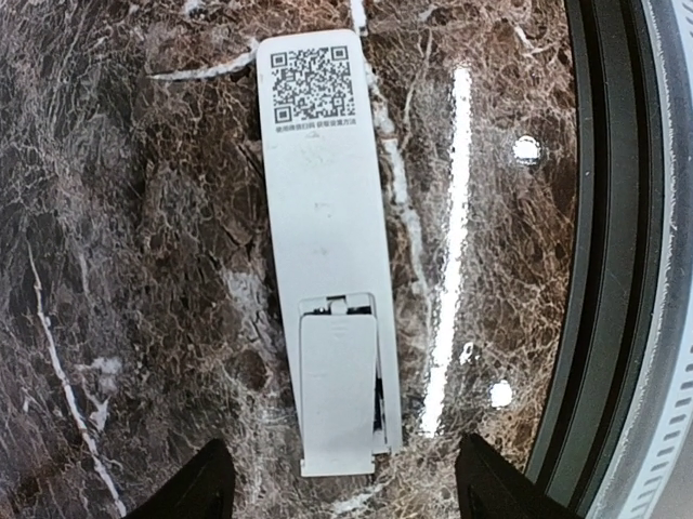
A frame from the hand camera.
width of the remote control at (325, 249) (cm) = 3.4
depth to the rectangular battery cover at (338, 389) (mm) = 116
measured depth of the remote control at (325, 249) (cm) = 11.3
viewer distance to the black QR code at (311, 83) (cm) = 10.8
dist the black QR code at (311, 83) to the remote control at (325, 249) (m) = 0.053
